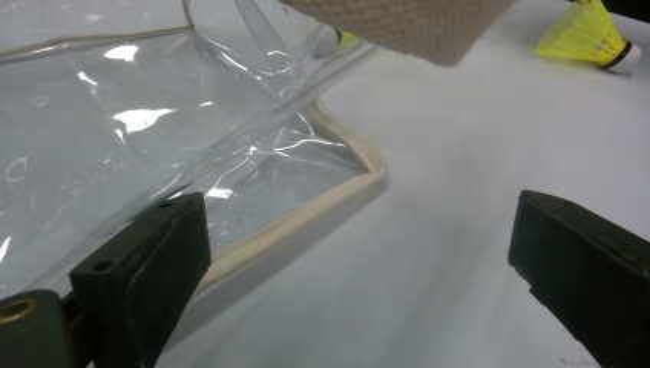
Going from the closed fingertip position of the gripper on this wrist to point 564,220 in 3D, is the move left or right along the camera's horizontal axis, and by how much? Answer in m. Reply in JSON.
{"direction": "right", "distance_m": 0.044}

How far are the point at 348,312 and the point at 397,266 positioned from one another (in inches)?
1.26

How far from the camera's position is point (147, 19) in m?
0.303

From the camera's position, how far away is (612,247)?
0.212 feet

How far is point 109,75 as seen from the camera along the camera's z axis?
9.11 inches

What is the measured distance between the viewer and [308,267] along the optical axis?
0.473 ft

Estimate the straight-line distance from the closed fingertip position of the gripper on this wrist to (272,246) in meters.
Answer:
0.042

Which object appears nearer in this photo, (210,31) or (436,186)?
(436,186)

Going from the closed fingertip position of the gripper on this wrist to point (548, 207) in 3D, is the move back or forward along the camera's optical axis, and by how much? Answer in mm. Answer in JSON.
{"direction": "back", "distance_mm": 34}

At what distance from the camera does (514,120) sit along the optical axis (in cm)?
24.6

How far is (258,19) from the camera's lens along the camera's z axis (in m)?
0.328

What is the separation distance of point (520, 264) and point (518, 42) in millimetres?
354

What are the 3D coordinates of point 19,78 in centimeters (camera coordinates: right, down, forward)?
(-20.0, -6.9, 21.6)

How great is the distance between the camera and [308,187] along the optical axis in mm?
175

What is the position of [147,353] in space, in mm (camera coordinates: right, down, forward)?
(-33, 32, 62)

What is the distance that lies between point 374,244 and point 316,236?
1.09 inches

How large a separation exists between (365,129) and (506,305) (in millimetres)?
128

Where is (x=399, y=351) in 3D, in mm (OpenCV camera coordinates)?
(28, 63, 124)

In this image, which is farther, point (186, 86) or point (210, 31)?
point (210, 31)

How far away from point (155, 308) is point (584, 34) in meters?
0.398

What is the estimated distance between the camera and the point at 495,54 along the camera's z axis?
0.327 m

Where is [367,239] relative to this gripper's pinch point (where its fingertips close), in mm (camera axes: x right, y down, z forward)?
(10, 19, 44)

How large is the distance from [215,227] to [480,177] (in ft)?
0.499

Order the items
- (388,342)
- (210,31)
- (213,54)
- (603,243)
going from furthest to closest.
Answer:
(210,31), (213,54), (388,342), (603,243)

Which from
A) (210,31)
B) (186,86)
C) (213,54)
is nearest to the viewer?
(186,86)

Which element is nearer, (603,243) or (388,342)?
(603,243)

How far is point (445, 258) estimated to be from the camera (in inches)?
6.11
